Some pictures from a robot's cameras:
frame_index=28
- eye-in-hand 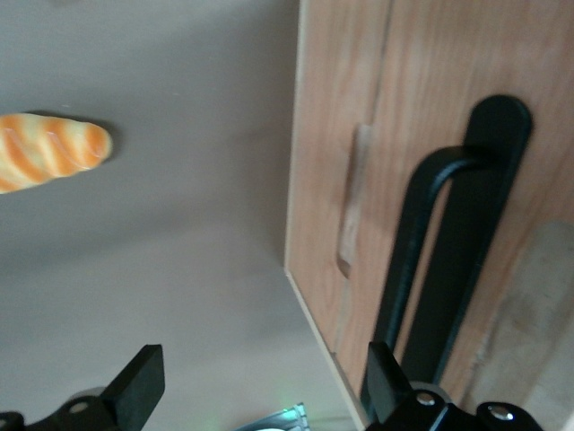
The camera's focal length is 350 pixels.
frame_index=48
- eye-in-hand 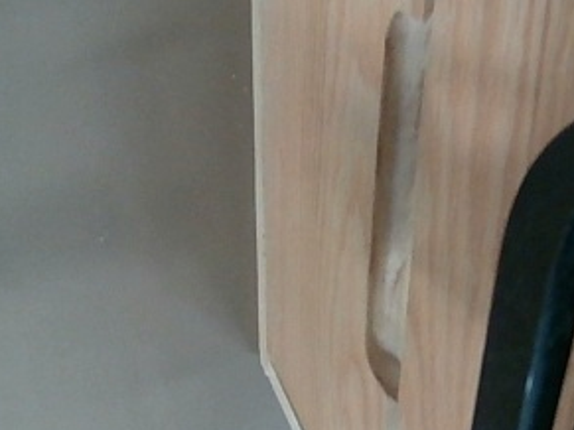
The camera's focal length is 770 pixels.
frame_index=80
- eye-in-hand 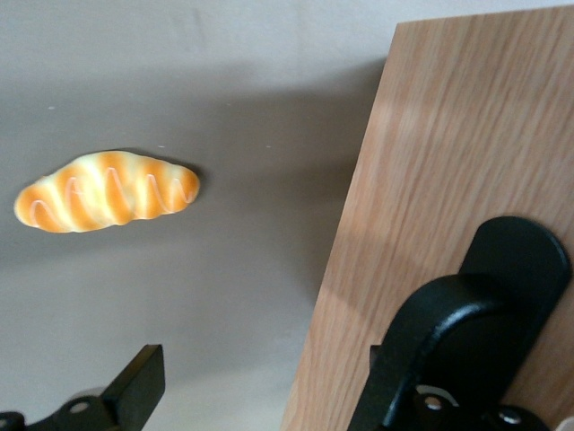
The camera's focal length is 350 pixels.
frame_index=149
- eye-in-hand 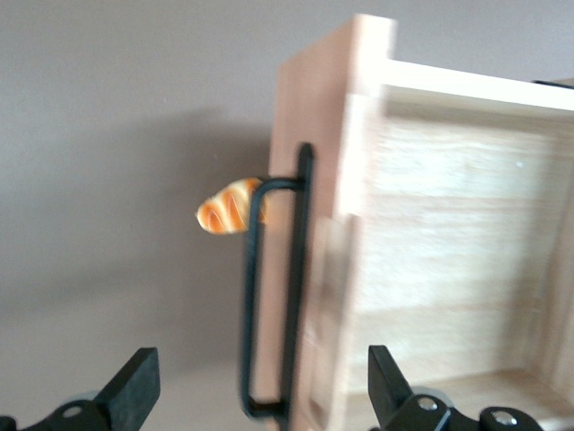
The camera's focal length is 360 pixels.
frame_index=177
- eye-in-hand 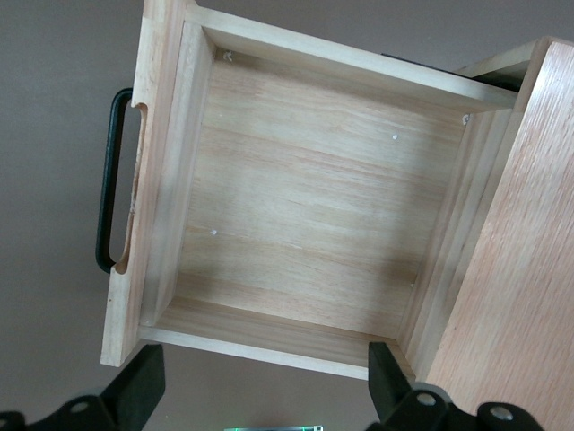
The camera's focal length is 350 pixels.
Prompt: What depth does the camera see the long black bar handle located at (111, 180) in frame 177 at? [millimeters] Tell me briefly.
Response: 310 mm or so.

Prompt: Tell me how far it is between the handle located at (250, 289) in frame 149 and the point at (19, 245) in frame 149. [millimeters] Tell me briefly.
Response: About 353 mm.

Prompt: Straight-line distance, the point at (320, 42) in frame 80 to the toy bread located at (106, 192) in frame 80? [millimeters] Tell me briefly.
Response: 223 mm

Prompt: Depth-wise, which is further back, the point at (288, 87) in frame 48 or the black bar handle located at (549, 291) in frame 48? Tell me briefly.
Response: The point at (288, 87) in frame 48 is further.

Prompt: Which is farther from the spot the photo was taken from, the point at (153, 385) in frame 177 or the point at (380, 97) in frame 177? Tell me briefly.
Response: The point at (380, 97) in frame 177, it's more distant.

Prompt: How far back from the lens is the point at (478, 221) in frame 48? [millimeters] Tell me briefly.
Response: The depth is 186 mm.

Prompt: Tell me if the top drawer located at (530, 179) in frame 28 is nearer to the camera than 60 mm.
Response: nope

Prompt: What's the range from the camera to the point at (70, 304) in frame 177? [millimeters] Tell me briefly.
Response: Its depth is about 614 mm.

